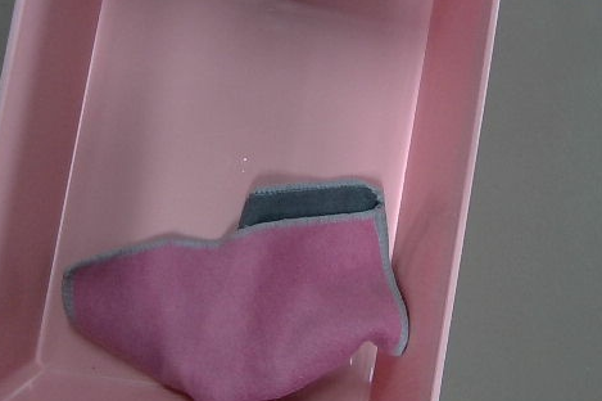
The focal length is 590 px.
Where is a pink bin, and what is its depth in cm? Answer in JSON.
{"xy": [230, 27], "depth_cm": 40.6}
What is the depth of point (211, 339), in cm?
36.3
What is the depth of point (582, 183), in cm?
43.0
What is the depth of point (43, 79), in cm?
33.1
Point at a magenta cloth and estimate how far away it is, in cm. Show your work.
Position in the image: (235, 320)
Edges: (100, 345), (395, 282)
Size in the image = √((395 - 100)² + (345 - 282)²) = 302 px
True size ≈ 19.4 cm
Distance from the camera = focal length · true size / size in the image = 590 · 19.4 / 302 = 37.9 cm
